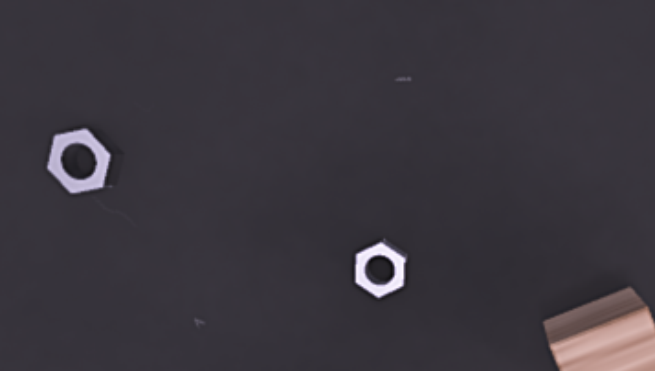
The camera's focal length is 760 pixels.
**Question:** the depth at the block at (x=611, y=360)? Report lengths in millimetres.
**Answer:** 216 millimetres

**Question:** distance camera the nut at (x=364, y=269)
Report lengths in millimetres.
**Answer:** 255 millimetres

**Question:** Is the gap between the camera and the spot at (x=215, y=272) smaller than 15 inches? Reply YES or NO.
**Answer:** YES

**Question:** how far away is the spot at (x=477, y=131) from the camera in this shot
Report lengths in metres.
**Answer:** 0.252 metres

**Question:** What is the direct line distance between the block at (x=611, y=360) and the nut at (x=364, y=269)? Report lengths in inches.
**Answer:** 3.4 inches

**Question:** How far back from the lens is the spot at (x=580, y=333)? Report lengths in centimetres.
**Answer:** 21.9 centimetres

